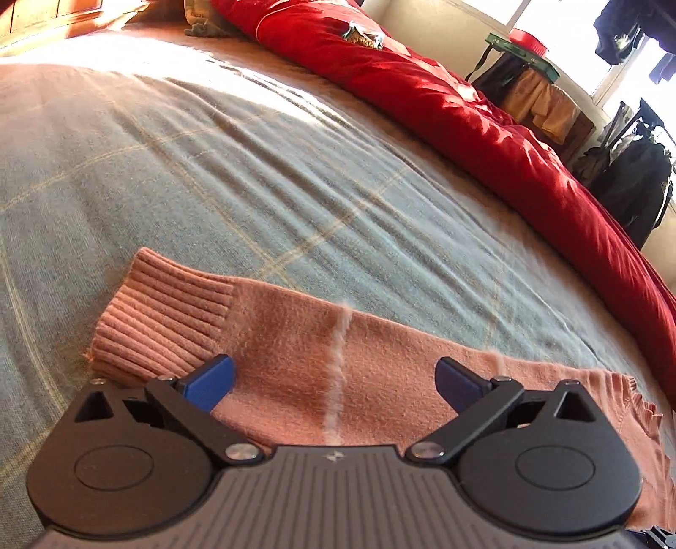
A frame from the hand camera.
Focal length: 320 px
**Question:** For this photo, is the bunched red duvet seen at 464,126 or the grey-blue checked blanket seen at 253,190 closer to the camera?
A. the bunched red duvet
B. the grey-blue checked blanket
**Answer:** B. the grey-blue checked blanket

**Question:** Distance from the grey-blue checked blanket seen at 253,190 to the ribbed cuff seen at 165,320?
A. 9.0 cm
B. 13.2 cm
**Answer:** B. 13.2 cm

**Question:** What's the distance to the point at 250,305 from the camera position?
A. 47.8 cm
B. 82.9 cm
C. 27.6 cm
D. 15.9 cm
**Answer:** D. 15.9 cm

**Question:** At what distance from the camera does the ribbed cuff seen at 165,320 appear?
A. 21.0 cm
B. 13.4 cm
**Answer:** B. 13.4 cm

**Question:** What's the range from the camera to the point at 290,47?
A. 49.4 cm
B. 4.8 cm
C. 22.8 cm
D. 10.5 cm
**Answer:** A. 49.4 cm

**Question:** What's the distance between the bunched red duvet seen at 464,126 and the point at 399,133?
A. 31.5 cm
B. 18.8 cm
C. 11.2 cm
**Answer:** C. 11.2 cm

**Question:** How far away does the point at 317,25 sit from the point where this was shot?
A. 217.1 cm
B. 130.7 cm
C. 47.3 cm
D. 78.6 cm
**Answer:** C. 47.3 cm

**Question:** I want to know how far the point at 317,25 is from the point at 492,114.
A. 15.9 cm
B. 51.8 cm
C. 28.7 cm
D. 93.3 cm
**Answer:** B. 51.8 cm

